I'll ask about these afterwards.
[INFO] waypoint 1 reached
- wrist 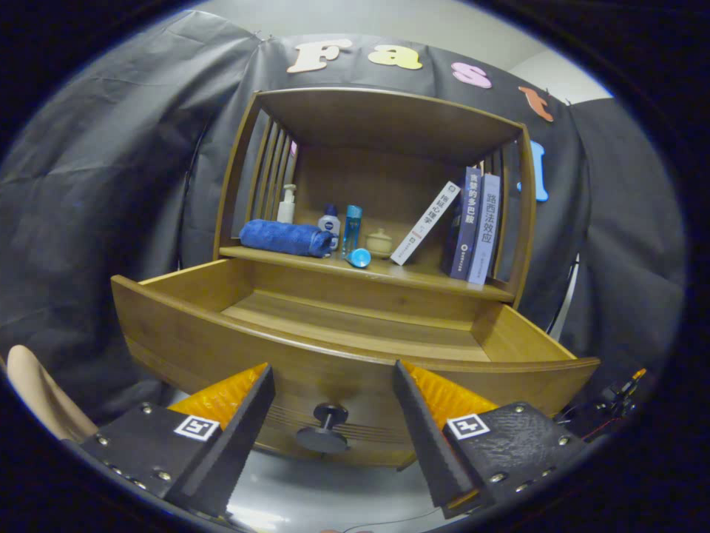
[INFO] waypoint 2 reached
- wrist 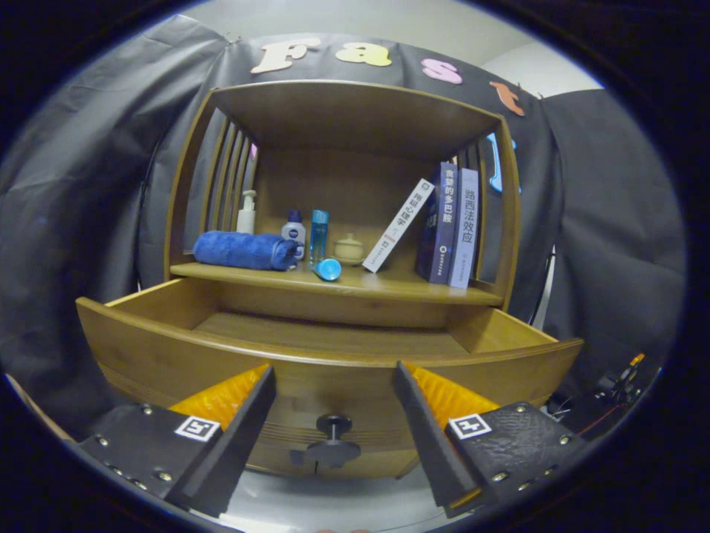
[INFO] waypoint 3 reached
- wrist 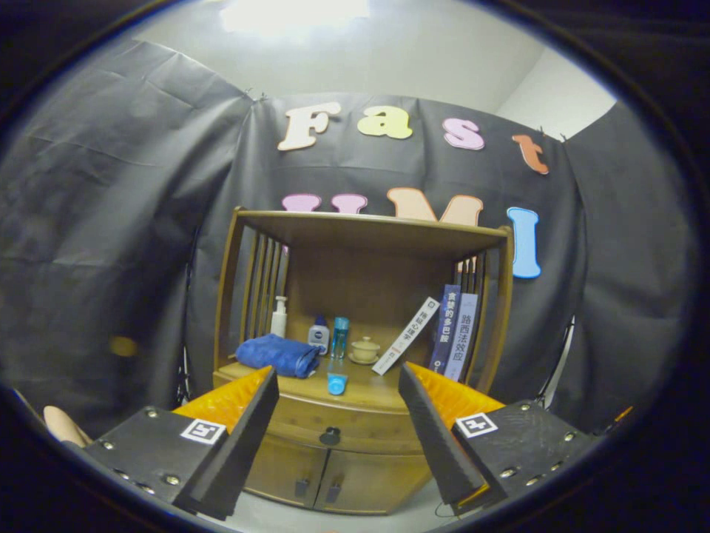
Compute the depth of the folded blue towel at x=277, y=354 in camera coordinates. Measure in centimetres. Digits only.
46.0
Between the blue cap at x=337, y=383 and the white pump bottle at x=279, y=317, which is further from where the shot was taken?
white pump bottle
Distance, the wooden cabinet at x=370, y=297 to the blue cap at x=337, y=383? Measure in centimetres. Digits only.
36.9
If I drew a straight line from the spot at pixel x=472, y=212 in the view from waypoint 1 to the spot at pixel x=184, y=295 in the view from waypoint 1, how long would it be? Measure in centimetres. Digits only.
53.8
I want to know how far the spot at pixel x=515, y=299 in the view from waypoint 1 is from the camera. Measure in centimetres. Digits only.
34.8
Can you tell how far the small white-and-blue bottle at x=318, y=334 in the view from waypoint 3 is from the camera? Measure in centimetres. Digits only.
66.0
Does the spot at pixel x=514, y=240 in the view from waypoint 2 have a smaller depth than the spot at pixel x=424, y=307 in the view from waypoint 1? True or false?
true
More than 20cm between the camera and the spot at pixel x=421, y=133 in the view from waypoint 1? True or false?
true
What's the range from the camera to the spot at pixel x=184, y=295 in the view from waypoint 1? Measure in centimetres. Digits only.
28.7
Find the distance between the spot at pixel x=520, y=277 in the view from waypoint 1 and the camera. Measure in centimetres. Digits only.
34.1
